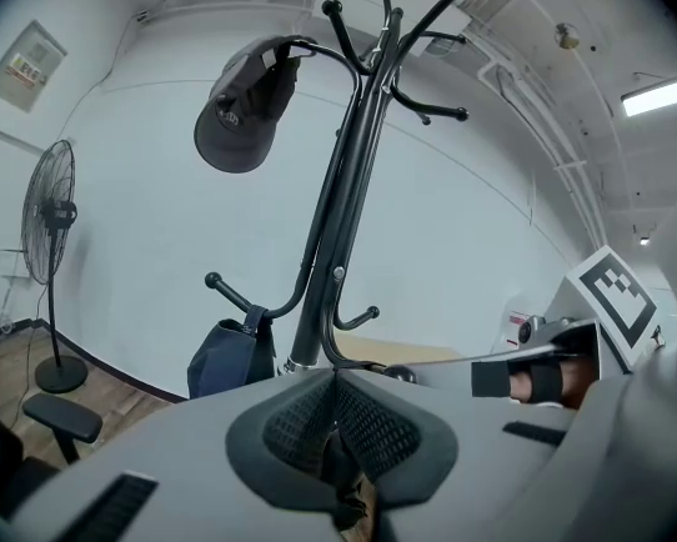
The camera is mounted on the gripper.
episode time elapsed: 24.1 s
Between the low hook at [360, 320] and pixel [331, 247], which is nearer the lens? pixel [331, 247]
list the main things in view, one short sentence I can see a coat rack, a cap, a dark blue bag, a fan, a chair armrest, a black-and-white marker and the gripper's jaws.
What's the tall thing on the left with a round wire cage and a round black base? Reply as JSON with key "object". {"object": "standing fan"}
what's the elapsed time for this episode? 24.1 s
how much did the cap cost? Can't tell the cap's price from a photo.
